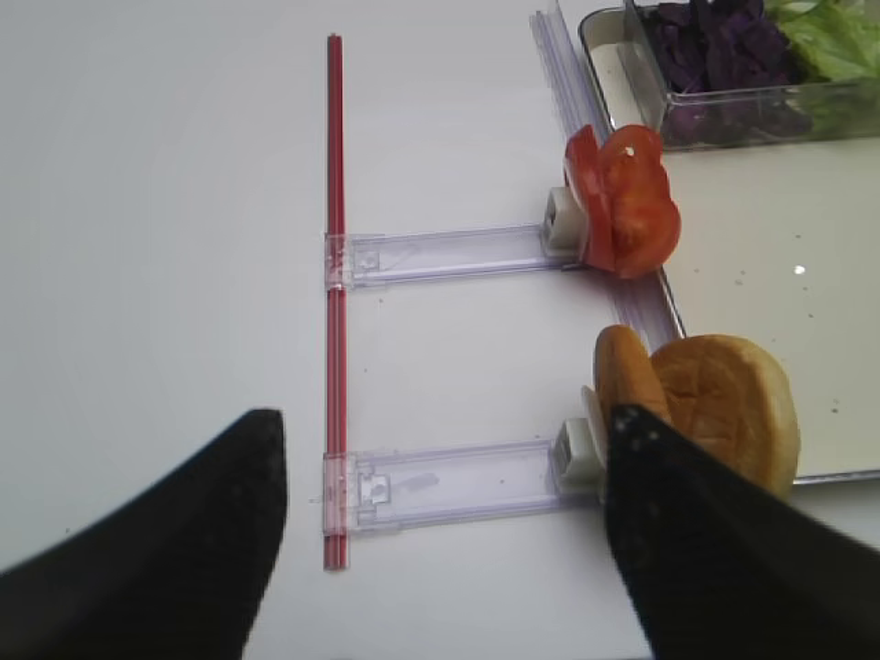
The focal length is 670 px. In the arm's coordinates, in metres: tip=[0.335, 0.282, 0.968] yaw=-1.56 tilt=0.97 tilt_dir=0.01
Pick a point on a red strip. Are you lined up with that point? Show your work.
Red strip: pixel (334, 543)
Where the gripper would land, going straight down: (440, 632)
Gap right in the picture ≈ -0.049 m
Gap up in the picture ≈ 0.038 m
Picture right, in the arm's axes = (cos(yaw), sin(yaw)) = (cos(-1.56), sin(-1.56)) = (0.011, -1.000)
Picture up, in the arm's axes = (-sin(yaw), cos(yaw)) = (1.000, 0.011)
Move = gap right × picture right + gap up × picture up = -0.049 × (0.011, -1.000) + 0.038 × (1.000, 0.011) = (0.037, 0.049) m
New position = tip + move = (0.335, 0.282) + (0.037, 0.049) = (0.372, 0.331) m
Length of the move = √(0.037² + 0.049²) = 0.061 m
Lined up (within 0.02 m)? 0.061 ≥ 0.02, so no
